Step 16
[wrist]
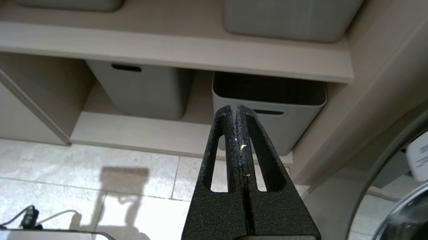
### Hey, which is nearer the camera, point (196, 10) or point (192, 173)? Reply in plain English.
Checking point (196, 10) against point (192, 173), the one with less depth is point (196, 10).

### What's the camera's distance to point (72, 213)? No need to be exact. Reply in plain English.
The depth of point (72, 213) is 76cm.

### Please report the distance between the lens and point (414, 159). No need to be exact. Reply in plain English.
Point (414, 159) is at a depth of 28cm.

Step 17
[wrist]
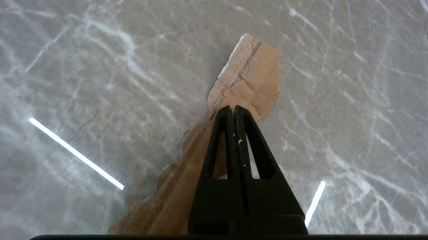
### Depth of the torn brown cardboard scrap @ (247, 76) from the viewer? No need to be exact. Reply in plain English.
The torn brown cardboard scrap @ (247, 76) has a depth from the camera of 13cm.

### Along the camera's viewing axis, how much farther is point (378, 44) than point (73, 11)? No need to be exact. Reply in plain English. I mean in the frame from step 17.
Point (378, 44) sits deeper in the scene than point (73, 11), by 6cm.

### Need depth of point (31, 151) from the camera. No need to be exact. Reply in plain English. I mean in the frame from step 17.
From where the picture was taken, point (31, 151) is about 9cm away.

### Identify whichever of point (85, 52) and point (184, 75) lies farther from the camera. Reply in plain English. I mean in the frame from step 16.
Seen from the camera, of point (85, 52) and point (184, 75) the further one is point (184, 75).

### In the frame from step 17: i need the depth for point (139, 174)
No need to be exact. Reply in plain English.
Judging by eye, point (139, 174) is 10cm from the camera.

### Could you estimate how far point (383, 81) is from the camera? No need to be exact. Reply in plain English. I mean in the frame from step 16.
In camera coordinates, point (383, 81) has a depth of 38cm.

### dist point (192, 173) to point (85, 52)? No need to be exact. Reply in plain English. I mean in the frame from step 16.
Taking depth into account, point (192, 173) and point (85, 52) are 49cm apart.

